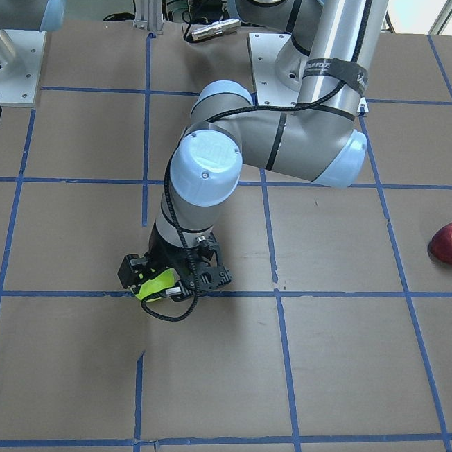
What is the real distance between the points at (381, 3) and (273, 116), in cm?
17.8
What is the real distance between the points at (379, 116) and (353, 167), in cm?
58.5
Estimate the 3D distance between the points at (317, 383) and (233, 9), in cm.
73.2
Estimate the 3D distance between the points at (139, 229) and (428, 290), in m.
0.54
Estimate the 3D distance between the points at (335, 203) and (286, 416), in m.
0.42
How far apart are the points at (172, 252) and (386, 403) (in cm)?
45.0
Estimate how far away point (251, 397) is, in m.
0.77
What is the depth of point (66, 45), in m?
1.16
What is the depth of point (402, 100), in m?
1.12
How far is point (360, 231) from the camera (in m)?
0.94
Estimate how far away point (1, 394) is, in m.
0.76
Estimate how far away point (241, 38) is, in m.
1.19
